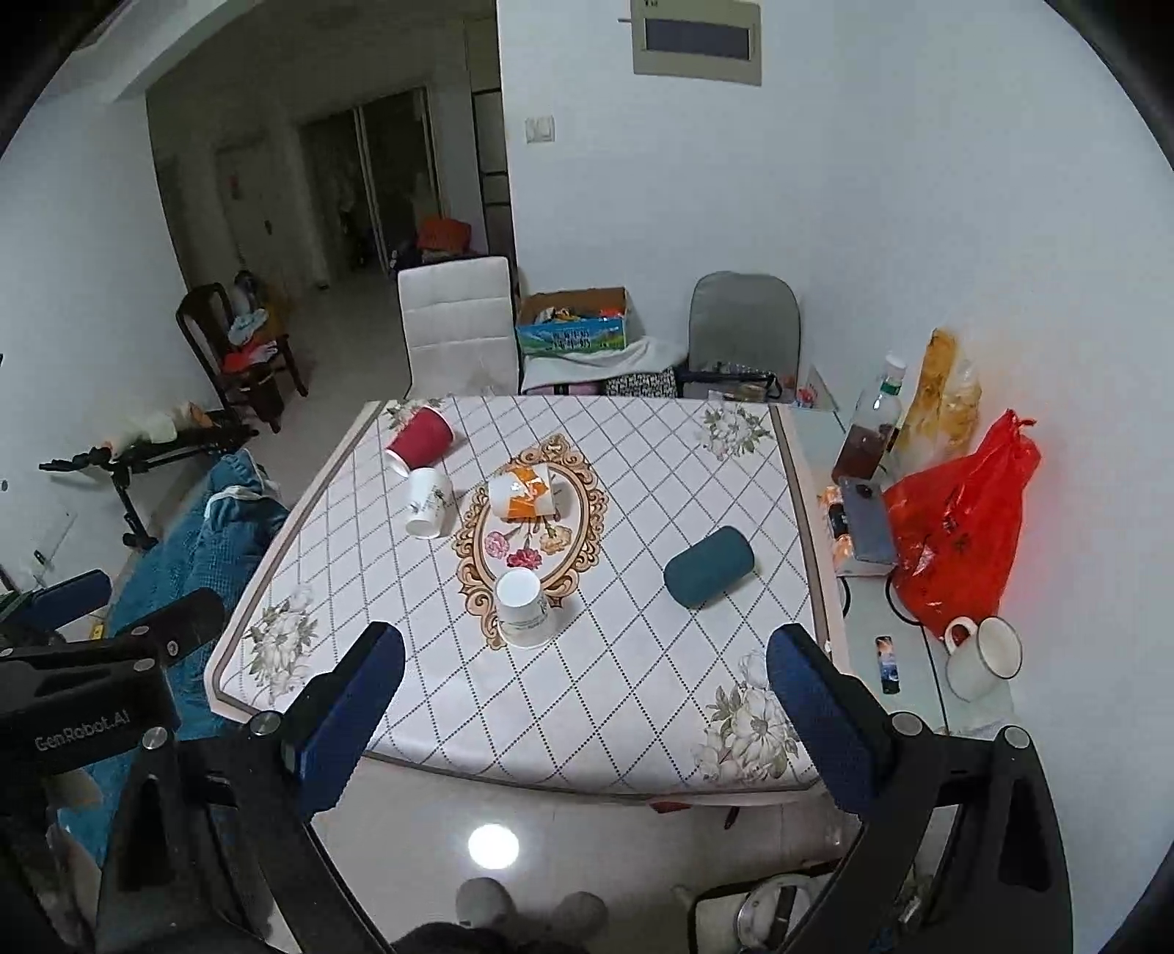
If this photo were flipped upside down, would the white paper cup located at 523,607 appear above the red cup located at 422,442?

yes

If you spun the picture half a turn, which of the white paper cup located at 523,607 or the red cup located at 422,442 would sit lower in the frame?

the red cup

